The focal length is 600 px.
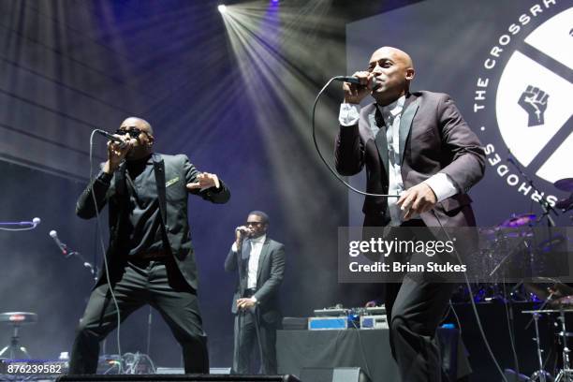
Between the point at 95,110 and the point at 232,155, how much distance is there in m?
2.08

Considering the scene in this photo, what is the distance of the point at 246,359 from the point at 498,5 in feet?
16.0

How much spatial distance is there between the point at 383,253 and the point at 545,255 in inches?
154

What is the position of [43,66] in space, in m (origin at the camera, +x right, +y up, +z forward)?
(-3.16, 1.61, 7.85)

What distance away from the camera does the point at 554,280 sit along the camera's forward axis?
526 centimetres

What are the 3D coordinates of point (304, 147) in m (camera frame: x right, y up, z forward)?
(0.26, 0.62, 8.63)

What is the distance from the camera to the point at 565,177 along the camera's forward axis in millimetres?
6172

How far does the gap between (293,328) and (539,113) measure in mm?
3450

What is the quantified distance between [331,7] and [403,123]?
252 inches

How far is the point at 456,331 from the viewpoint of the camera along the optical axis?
5477mm

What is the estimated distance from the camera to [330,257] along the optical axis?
326 inches

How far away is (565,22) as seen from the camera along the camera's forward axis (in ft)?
20.9

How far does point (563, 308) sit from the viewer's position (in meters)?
5.14

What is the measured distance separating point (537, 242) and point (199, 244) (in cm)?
511

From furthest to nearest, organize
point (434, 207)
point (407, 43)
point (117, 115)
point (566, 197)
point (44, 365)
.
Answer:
point (117, 115), point (407, 43), point (566, 197), point (44, 365), point (434, 207)

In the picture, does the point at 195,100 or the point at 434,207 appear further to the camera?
the point at 195,100

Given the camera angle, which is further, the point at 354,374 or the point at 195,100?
the point at 195,100

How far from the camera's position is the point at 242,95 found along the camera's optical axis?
29.4 feet

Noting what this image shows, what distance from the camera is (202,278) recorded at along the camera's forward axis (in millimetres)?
9273

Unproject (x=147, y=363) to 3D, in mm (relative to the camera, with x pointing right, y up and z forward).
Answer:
(-1903, -2364, 8266)

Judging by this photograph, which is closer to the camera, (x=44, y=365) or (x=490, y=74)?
(x=44, y=365)

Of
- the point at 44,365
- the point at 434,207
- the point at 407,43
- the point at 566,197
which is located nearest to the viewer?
the point at 434,207

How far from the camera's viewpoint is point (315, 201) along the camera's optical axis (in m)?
8.45
